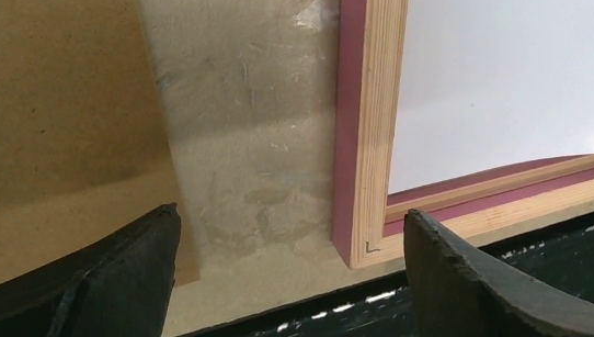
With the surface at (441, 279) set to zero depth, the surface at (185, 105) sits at 2.2 in.
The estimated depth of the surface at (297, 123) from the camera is 7.2 in.
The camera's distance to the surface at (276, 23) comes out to 6.3 in.
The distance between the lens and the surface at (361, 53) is 6.2 in.
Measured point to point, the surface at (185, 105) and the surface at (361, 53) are 2.5 in apart.
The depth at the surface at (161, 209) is 5.6 in.
